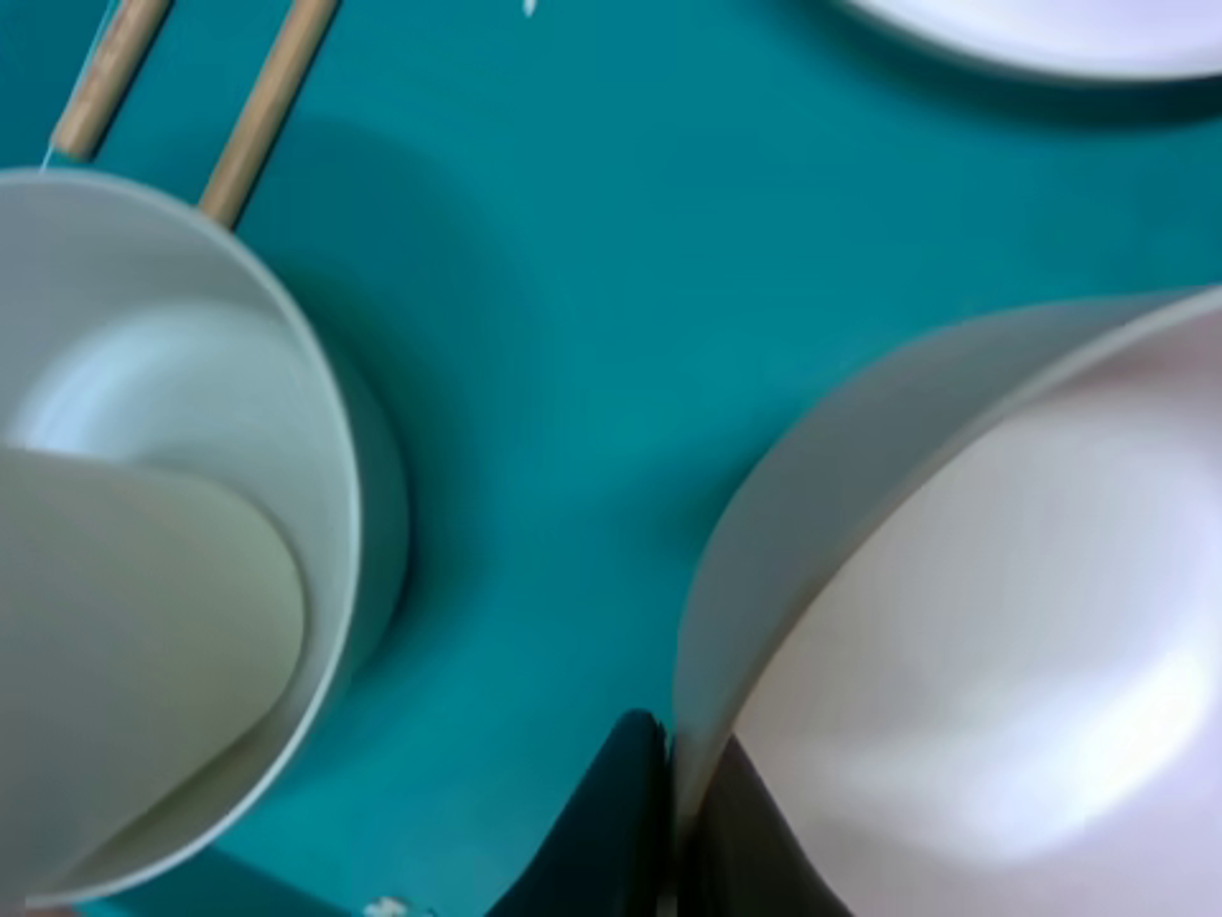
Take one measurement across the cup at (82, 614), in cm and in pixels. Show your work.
True size ≈ 5.5 cm
Edge pixels: (82, 462), (82, 857)
Apparent size = 857 - 462 = 395 px
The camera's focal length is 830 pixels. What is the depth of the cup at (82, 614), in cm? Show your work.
Depth = focal length · true size / apparent size = 830 · 5.5 / 395 = 11.6 cm
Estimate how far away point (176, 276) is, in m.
0.162
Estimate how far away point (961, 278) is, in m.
0.170
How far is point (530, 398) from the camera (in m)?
0.177
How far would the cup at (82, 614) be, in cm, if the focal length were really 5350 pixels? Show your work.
Depth = focal length · true size / apparent size = 5350 · 5.5 / 395 = 74.5 cm
